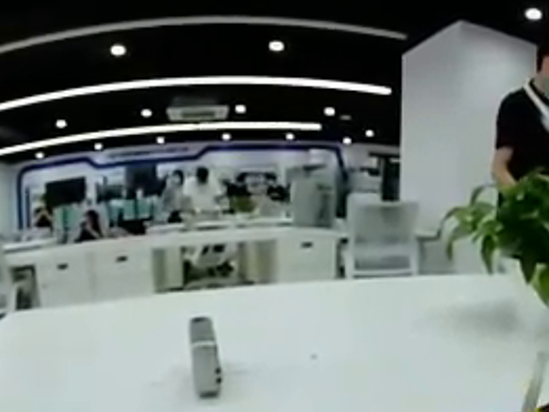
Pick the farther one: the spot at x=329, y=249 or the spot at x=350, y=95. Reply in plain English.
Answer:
The farther one is the spot at x=350, y=95.
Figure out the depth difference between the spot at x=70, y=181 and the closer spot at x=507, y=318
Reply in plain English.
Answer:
Estimated 4.51m.
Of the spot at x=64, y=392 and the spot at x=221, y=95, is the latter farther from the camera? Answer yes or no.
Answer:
Yes.
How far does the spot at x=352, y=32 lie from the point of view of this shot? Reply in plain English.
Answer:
About 4.18m.
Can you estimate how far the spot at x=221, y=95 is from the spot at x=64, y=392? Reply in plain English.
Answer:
Close to 5.40m.
